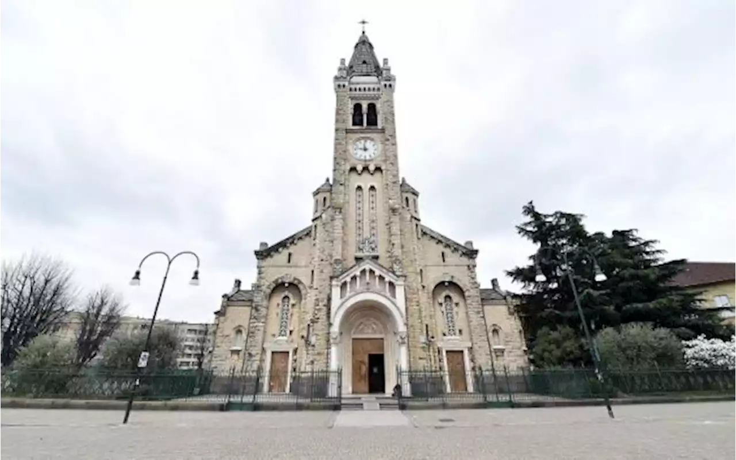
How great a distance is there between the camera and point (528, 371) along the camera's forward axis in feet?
74.7

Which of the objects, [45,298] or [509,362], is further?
[45,298]

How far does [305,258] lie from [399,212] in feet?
26.6

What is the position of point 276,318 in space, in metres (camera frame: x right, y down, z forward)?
(-6.62, 6.43, 26.47)

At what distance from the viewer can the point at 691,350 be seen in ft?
66.3

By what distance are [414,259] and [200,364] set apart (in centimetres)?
2163

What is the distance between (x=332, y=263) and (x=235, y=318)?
8778 millimetres

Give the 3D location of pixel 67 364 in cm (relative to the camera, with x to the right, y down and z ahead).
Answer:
(-1723, 771, 2091)

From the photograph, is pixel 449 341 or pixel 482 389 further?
pixel 449 341

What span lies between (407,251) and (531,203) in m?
11.2

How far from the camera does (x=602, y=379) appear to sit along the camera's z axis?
15.1m

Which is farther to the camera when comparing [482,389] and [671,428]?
[482,389]

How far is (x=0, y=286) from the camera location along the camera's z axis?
96.5 feet

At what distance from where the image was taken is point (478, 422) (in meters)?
11.9

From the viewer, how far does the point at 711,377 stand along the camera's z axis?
18641mm

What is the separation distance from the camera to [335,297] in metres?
23.3

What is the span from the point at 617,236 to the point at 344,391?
73.5 feet

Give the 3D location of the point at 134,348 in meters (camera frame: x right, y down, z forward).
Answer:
(-15.25, 7.75, 23.84)

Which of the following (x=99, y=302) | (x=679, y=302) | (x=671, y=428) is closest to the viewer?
(x=671, y=428)

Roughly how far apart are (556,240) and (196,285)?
82.8ft

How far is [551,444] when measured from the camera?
7.81 m

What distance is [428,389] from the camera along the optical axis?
20547 mm

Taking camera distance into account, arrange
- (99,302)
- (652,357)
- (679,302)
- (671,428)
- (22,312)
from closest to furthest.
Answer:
1. (671,428)
2. (652,357)
3. (679,302)
4. (22,312)
5. (99,302)
